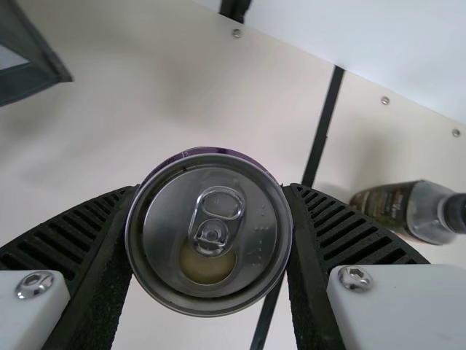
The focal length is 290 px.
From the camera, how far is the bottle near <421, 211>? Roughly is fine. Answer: 30 centimetres
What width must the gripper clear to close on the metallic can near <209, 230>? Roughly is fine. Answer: 5 centimetres
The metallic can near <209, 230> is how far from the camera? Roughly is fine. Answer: 9 centimetres
